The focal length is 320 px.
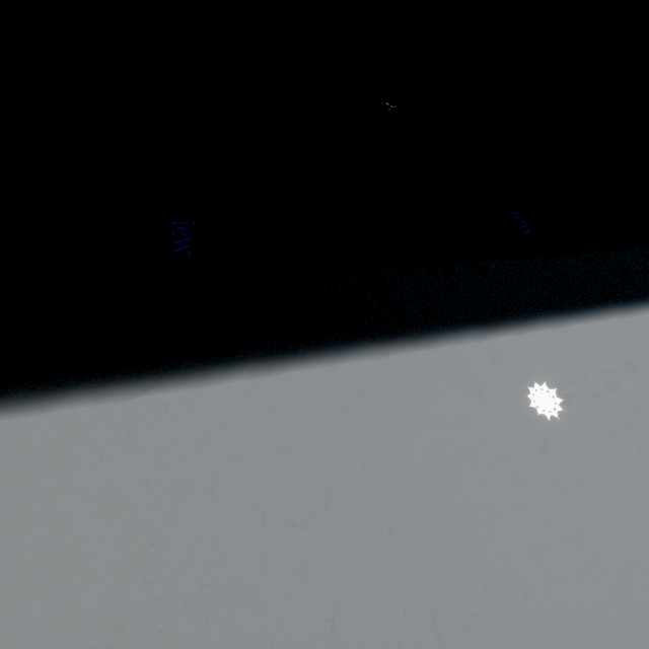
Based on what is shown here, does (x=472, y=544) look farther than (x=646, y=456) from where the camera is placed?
No

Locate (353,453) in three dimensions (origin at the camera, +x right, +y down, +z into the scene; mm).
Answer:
(132, 593, 1487)

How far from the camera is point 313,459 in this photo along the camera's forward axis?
145cm

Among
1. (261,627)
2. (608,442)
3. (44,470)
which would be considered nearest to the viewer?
(261,627)

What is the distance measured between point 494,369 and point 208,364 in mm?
1576

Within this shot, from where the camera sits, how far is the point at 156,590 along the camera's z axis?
3.68 ft

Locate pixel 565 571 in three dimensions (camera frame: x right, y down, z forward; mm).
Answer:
(1046, 1072, 1409)

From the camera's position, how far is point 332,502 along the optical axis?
137 cm

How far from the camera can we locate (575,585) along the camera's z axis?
54.9 inches

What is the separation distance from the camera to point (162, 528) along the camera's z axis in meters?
1.22

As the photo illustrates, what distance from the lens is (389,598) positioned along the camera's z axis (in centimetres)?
125

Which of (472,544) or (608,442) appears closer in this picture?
(472,544)

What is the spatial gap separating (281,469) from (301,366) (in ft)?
1.60

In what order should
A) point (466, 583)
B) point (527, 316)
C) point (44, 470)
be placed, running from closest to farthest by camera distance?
point (44, 470) < point (466, 583) < point (527, 316)

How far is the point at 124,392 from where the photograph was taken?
1.43m

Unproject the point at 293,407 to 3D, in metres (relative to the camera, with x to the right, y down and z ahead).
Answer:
(-0.15, 0.39, 1.54)

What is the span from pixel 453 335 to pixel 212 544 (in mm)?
1591

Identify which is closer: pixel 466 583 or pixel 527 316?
pixel 466 583

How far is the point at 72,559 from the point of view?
1125 mm

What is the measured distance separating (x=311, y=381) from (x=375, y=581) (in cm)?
84

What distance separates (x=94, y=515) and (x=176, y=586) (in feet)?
1.31

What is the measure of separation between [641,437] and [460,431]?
112 cm

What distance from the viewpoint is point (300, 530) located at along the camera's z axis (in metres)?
1.30
